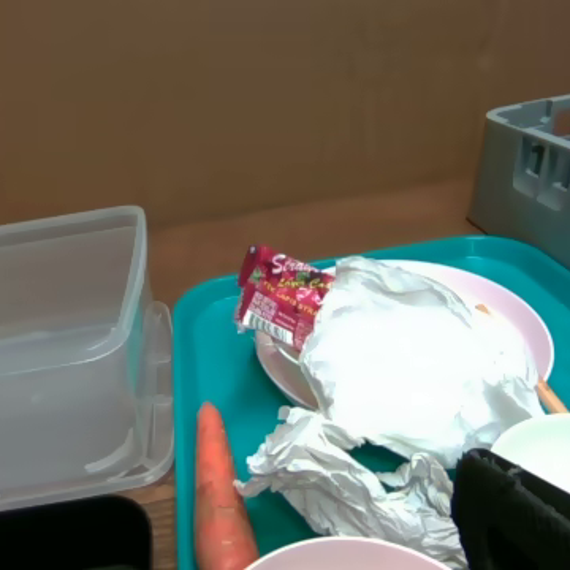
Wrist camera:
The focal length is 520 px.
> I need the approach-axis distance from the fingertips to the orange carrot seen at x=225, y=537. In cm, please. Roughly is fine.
9 cm.
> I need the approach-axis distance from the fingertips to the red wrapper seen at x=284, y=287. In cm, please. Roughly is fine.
23 cm.
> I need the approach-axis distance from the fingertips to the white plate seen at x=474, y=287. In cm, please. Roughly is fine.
27 cm.
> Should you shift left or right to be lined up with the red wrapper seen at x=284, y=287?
Right.
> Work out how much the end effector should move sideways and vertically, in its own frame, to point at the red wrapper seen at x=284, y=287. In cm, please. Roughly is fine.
5 cm right, 7 cm down.
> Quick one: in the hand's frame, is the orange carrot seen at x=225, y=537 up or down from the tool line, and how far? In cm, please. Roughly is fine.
13 cm down.
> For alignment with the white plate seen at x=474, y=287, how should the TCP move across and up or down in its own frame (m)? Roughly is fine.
0.20 m right, 0.10 m down.
